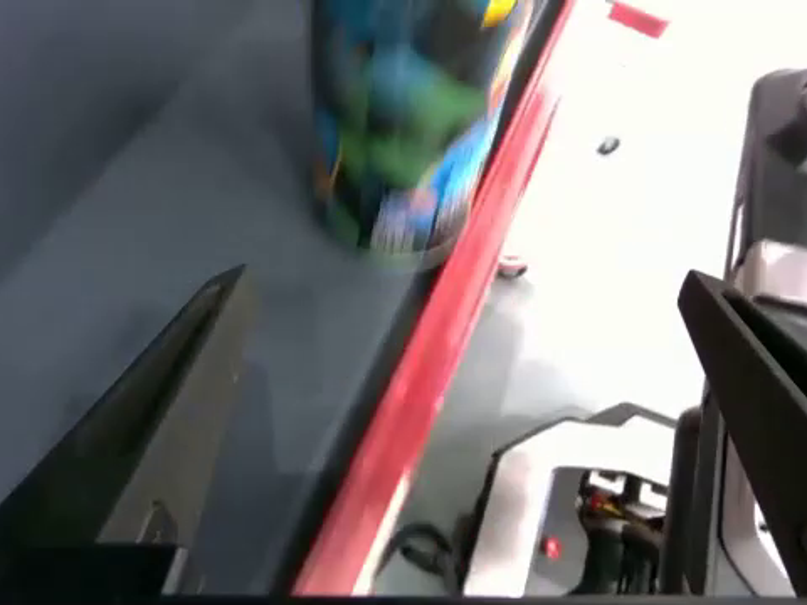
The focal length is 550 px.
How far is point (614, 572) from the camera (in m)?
0.931
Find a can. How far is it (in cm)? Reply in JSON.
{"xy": [414, 57], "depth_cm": 14.1}
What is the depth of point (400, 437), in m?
0.208
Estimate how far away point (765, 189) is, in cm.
44.8
